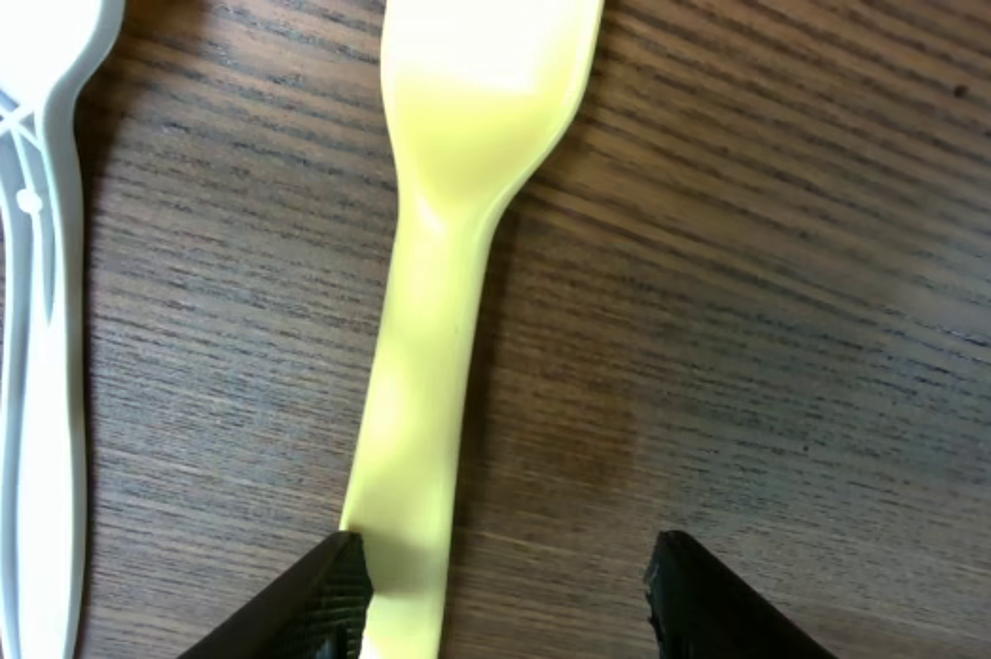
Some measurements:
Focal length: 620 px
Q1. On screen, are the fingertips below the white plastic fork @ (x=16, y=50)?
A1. yes

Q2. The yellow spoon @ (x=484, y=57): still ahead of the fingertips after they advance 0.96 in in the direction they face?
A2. no

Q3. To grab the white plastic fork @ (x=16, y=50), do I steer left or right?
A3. left

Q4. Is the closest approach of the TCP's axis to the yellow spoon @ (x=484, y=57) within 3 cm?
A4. no

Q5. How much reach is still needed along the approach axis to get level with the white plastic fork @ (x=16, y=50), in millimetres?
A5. roughly 5 mm

